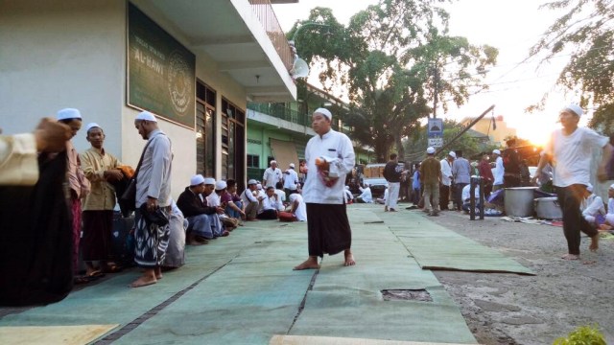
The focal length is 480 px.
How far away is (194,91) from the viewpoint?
885 cm

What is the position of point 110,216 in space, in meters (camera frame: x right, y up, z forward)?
(-2.07, -0.46, 5.08)

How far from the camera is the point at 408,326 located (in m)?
2.75

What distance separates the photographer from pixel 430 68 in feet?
81.0

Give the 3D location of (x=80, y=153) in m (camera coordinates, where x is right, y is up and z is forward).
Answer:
(-2.34, 0.19, 4.97)

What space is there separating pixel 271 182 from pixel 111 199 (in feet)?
29.3

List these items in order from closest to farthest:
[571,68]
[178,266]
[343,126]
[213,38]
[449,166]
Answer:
[178,266], [213,38], [571,68], [449,166], [343,126]

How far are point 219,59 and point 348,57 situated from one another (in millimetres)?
16851

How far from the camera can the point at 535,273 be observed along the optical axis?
4.42m

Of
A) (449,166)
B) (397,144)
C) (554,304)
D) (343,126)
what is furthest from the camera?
(343,126)

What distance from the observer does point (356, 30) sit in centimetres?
2570

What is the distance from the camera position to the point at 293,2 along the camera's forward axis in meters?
14.8

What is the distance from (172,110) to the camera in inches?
304

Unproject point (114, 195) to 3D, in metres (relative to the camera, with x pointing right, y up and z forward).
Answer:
(-2.03, -0.25, 5.10)

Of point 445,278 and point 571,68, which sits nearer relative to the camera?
point 445,278

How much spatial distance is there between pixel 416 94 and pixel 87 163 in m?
24.6

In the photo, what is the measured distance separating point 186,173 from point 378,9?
19.6 m

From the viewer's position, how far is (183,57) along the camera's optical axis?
830 cm

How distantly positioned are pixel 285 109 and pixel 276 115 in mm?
1528

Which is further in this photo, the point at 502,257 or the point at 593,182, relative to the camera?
the point at 593,182

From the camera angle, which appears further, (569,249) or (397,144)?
(397,144)

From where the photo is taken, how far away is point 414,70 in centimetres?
2514

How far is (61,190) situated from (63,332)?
1.52 meters
